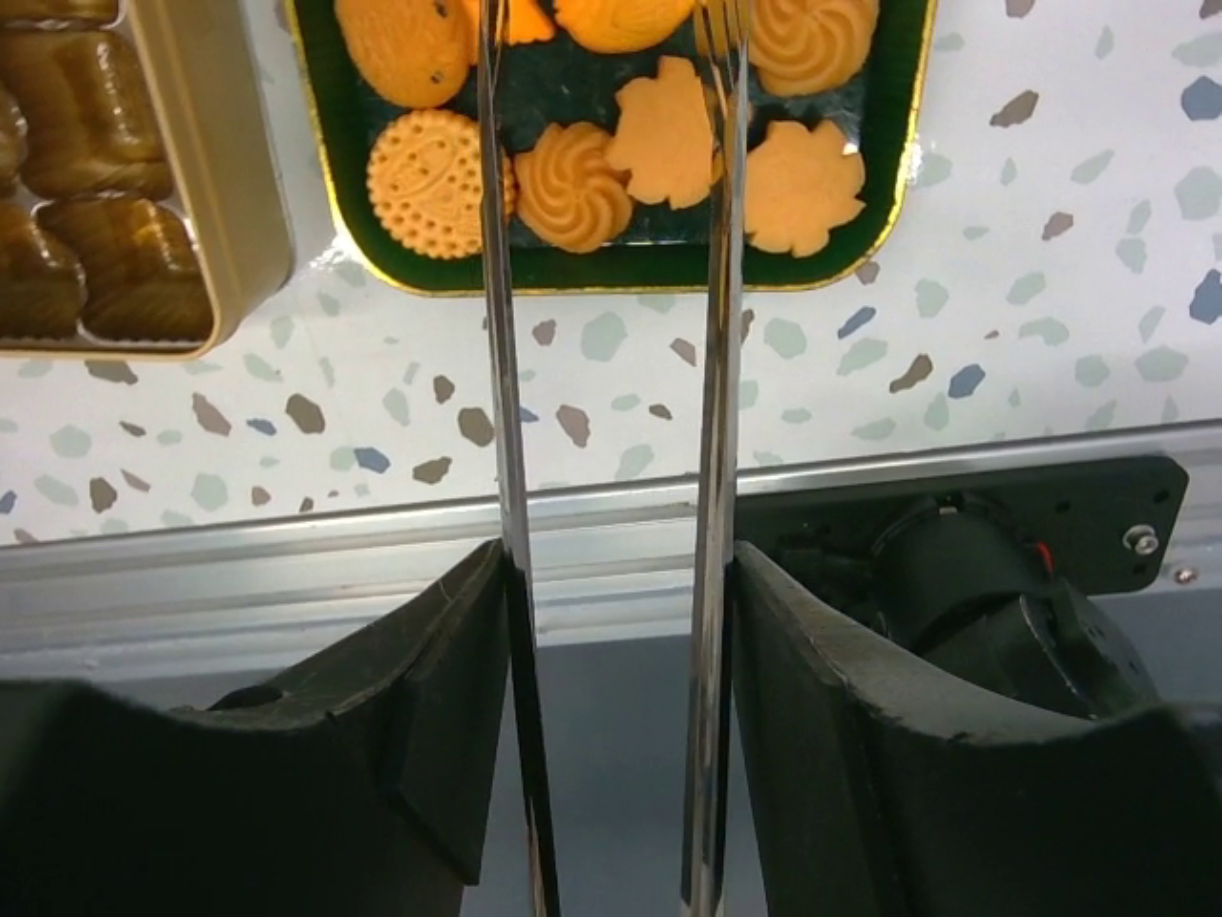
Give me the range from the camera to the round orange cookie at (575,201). Around 0.243 m
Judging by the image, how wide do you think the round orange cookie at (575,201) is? Around 0.034 m
